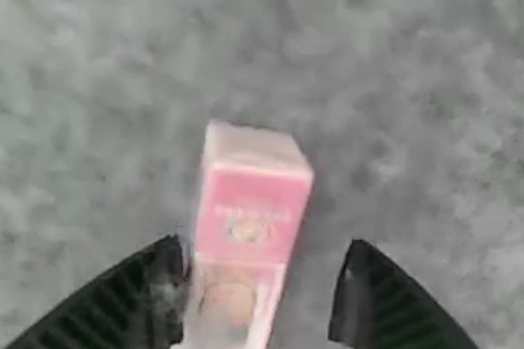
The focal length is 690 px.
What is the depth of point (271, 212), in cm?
10.4
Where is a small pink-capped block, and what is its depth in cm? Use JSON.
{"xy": [252, 191], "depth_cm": 10.2}
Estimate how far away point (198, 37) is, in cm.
11.4
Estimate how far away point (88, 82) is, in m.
0.117
